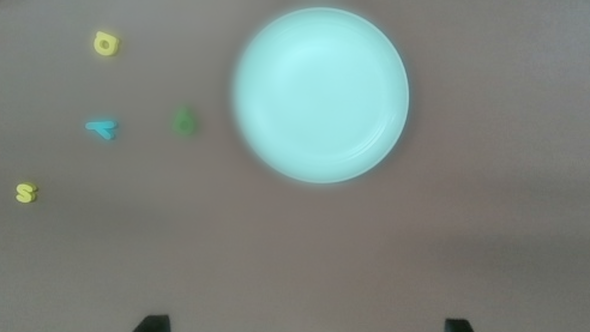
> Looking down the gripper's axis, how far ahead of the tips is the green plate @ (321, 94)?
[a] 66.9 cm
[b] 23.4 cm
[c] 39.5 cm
[c] 39.5 cm
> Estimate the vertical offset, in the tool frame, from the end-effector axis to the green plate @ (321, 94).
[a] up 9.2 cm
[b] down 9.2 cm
[a] up 9.2 cm
